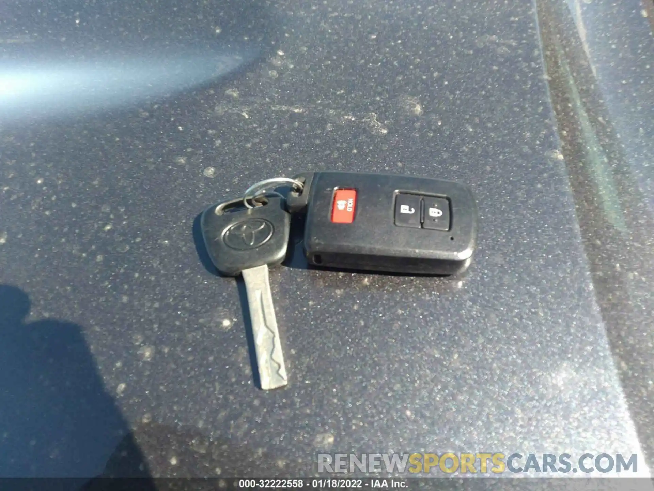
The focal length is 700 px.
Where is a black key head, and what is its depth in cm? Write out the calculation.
Pixel: (246, 234)
Edge pixels: (204, 241), (290, 226)
Span in the image = sqrt((290 - 204)**2 + (241 - 226)**2) = 87 px
Physical span ~ 3.5 cm
Depth = focal length * physical span / span in the image = 700 * 3.5 / 87 = 28.2 cm
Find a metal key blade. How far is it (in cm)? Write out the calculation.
Pixel: (264, 328)
Edge pixels: (255, 268), (275, 387)
Span in the image = sqrt((275 - 255)**2 + (387 - 268)**2) = 121 px
Physical span ~ 4.6 cm
Depth = focal length * physical span / span in the image = 700 * 4.6 / 121 = 26.6 cm
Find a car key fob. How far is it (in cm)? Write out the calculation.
Pixel: (386, 222)
Edge pixels: (290, 211), (475, 233)
Span in the image = sqrt((475 - 290)**2 + (233 - 211)**2) = 186 px
Physical span ~ 7.4 cm
Depth = focal length * physical span / span in the image = 700 * 7.4 / 186 = 27.8 cm
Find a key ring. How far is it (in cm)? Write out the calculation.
Pixel: (267, 184)
Edge pixels: (243, 195), (302, 182)
Span in the image = sqrt((302 - 243)**2 + (195 - 182)**2) = 60 px
Physical span ~ 2.5 cm
Depth = focal length * physical span / span in the image = 700 * 2.5 / 60 = 29.2 cm
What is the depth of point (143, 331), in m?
0.265
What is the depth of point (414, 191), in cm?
28.3
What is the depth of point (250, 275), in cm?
27.7
